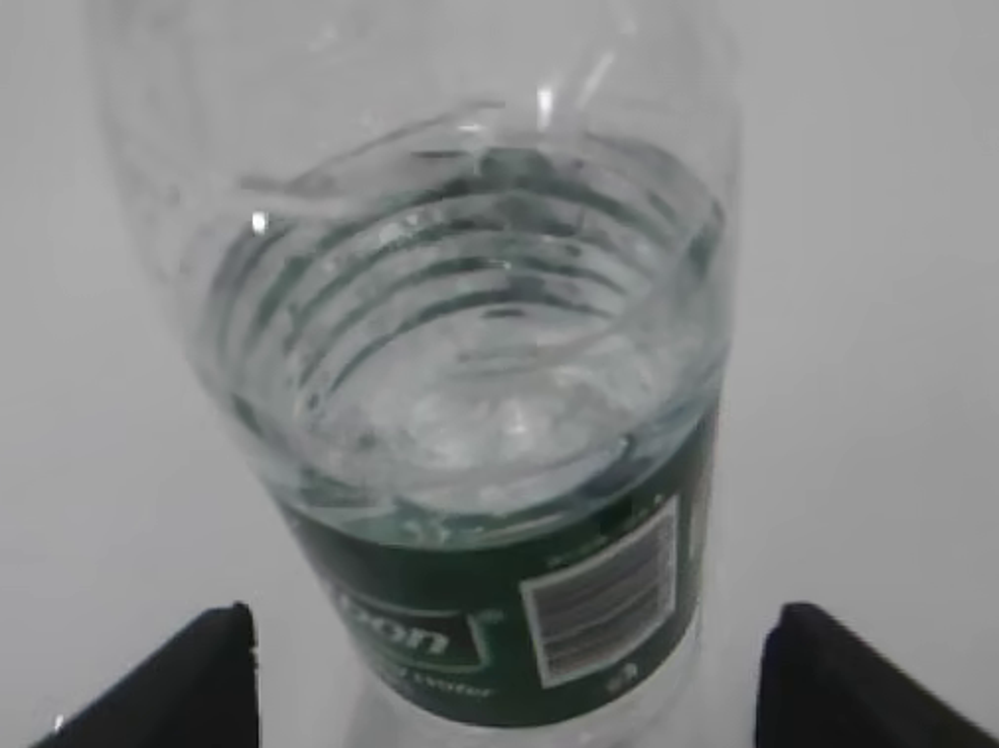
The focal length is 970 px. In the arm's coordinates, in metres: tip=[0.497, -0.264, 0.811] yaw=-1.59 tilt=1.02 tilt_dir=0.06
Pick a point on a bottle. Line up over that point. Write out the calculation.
Bottle: at (393, 366)
Going straight down, the gripper lands at: (500, 641)
Offset right in the picture ~ -0.029 m
Offset up in the picture ~ 0.090 m
Picture right, in the arm's axes = (cos(yaw), sin(yaw)) = (cos(-1.59), sin(-1.59)) = (-0.019, -1.000)
Picture up, in the arm's axes = (-sin(yaw), cos(yaw)) = (1.000, -0.019)
Move = offset right * picture right + offset up * picture up = -0.029 * (-0.019, -1.000) + 0.090 * (1.000, -0.019) = (0.091, 0.027) m
New position = tip + move = (0.497, -0.264) + (0.091, 0.027) = (0.588, -0.237) m
Length of the move = sqrt(0.091**2 + 0.027**2) = 0.095 m
Lined up before the move (within 0.02 m)? 0.095 >= 0.02, so no
